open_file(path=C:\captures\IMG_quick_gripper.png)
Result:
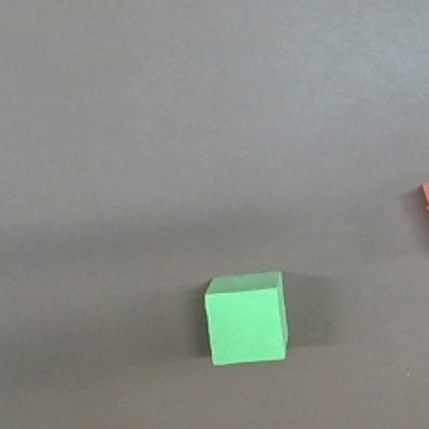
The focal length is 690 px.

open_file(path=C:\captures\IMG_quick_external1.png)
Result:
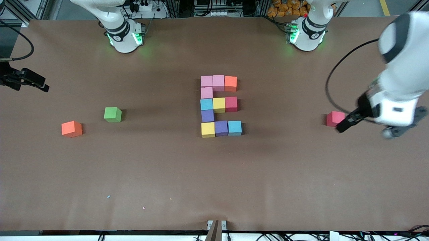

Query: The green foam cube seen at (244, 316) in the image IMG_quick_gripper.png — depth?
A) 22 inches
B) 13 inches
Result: A) 22 inches
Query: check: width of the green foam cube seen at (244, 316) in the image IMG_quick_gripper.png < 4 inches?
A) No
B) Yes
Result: B) Yes
